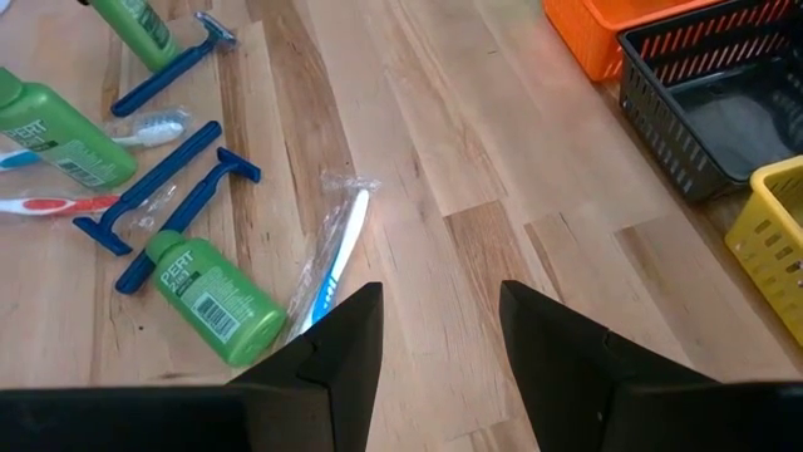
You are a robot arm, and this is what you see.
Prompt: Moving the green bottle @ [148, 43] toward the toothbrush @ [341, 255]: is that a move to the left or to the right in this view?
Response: Right

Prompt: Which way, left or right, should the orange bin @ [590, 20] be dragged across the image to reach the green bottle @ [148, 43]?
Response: Left

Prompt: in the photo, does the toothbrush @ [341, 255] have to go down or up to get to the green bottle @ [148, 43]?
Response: Up

